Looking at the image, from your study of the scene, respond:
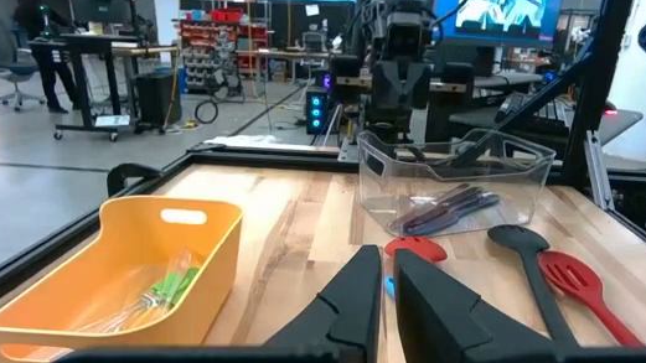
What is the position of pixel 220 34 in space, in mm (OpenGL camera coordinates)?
(-1074, 1551, -4342)

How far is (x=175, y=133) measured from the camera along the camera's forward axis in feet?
12.086

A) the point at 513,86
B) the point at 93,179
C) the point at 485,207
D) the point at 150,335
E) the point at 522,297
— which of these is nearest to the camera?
the point at 150,335

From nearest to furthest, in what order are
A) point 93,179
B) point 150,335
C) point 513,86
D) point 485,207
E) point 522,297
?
point 150,335 → point 522,297 → point 485,207 → point 513,86 → point 93,179

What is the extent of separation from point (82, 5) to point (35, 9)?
608 millimetres

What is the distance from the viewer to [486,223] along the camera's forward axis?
0.539m

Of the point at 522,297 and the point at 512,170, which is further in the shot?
the point at 512,170

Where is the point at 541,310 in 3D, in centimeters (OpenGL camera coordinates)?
(20.3, -12.0, -35.5)

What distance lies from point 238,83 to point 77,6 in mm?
1556

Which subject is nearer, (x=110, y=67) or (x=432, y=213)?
(x=432, y=213)

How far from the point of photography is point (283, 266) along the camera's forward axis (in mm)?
443

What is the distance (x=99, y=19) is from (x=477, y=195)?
397.4cm

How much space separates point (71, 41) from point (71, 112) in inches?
38.51

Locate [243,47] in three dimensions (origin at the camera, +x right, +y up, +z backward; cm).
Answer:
(-84.3, 143.6, -441.6)

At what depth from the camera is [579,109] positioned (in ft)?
2.251

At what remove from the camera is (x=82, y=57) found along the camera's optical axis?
3.472 meters

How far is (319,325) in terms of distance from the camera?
0.064 m

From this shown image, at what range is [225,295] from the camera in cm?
36.9

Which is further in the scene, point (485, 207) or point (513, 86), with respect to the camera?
point (513, 86)

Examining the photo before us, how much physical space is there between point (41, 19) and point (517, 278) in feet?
14.855

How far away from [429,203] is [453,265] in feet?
0.321

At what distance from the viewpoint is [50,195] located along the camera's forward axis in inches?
98.32

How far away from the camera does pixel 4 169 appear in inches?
112.36
